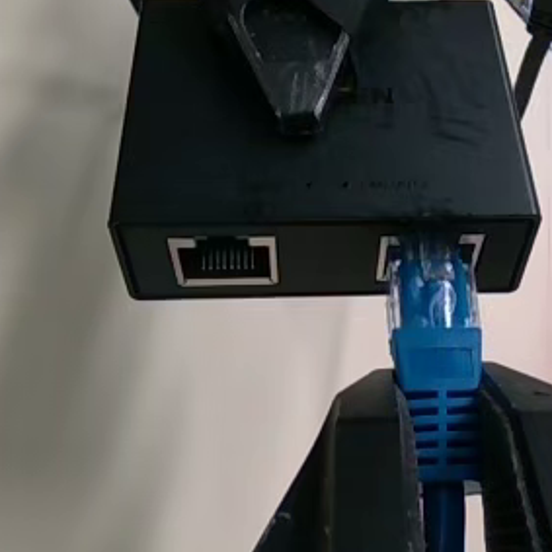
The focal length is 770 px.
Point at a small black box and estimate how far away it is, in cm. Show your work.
Pixel: (233, 205)
Endpoints: (121, 148), (523, 148)
Apparent size = 523 − 121 = 402 px
True size ≈ 6.0 cm
Distance = focal length × true size / apparent size = 770 × 6.0 / 402 = 11.5 cm
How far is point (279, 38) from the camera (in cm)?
12.4
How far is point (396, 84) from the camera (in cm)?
11.9
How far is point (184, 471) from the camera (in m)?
0.23
